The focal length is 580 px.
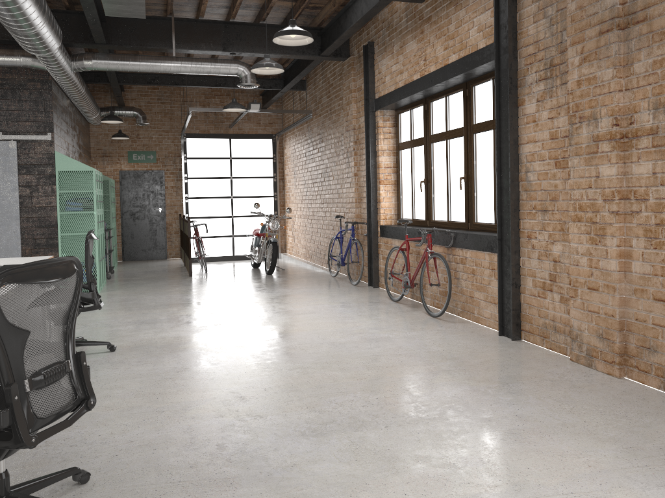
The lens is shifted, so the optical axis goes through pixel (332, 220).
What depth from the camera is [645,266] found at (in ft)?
12.5

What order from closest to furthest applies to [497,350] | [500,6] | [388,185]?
[497,350] → [500,6] → [388,185]

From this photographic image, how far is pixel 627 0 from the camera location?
12.7ft

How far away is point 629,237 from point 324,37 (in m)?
6.22

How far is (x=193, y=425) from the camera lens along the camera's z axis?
3340 millimetres

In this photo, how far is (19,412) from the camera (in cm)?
207

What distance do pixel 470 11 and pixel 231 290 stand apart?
5044 mm

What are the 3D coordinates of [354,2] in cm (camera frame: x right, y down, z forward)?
(30, -286, 758)

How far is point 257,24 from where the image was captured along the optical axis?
8.79 metres

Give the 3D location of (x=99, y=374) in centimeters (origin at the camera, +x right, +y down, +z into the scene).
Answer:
(-178, 118, 439)

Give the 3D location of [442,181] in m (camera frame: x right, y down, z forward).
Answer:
(1.34, -0.46, 7.01)

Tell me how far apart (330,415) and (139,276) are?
7766mm

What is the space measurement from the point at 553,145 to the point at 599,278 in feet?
3.76

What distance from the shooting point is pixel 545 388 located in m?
3.84

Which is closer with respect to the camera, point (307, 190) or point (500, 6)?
point (500, 6)

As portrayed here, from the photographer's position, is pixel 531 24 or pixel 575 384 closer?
pixel 575 384

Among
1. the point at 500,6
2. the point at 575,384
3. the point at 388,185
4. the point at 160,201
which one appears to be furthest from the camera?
the point at 160,201

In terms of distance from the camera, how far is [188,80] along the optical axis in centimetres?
1124

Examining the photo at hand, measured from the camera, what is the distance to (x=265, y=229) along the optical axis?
35.8 ft

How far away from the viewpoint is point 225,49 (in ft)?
28.5

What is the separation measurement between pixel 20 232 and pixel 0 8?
4.08m

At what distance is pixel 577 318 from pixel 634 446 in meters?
1.53

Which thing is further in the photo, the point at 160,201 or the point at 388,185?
the point at 160,201
